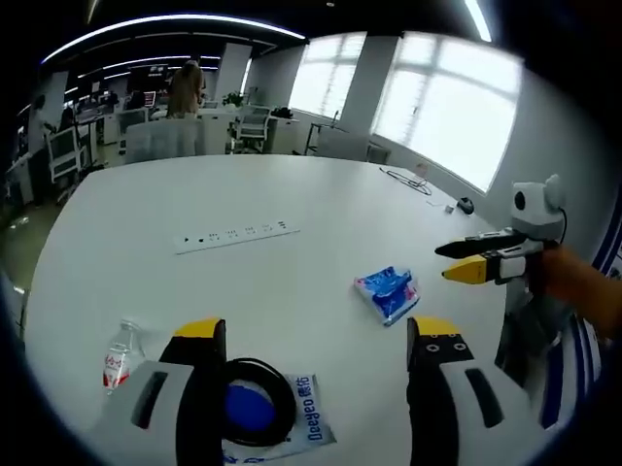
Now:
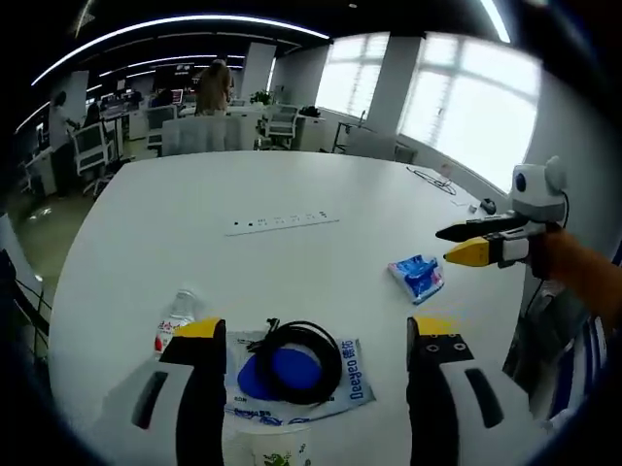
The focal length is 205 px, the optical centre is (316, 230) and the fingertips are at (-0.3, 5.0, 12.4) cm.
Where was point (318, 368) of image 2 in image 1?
[271, 407]
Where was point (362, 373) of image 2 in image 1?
[319, 413]
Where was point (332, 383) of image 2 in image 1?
[287, 425]
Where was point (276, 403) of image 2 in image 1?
[230, 442]
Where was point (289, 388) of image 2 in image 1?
[241, 429]
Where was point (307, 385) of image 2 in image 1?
[260, 426]
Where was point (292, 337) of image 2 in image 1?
[240, 373]
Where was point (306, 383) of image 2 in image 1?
[259, 424]
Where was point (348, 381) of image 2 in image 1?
[305, 421]
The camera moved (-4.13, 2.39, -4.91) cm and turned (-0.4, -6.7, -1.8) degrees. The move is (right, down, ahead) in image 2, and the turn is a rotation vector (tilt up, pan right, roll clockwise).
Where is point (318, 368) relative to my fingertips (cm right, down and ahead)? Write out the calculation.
In image 1: (271, 407)
Lens distortion: too large to triangulate
Depth ≈ 22.1 cm
Right of the camera ≈ 0.2 cm
Down from the camera ≈ 17.8 cm
From the fingertips = (right, down, depth) - fingertips = (0.2, 17.8, 22.1) - (-0.3, 5.0, 12.4) = (0.5, 12.8, 9.7) cm
Between the fingers? no
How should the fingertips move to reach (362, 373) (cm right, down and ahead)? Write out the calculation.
In image 1: (319, 413)
Lens distortion: too large to triangulate
Depth ≈ 21.2 cm
Right of the camera ≈ 5.8 cm
Down from the camera ≈ 18.3 cm
From the fingertips = (right, down, depth) - fingertips = (5.8, 18.3, 21.2) - (-0.3, 5.0, 12.4) = (6.1, 13.3, 8.8) cm
Between the fingers? no
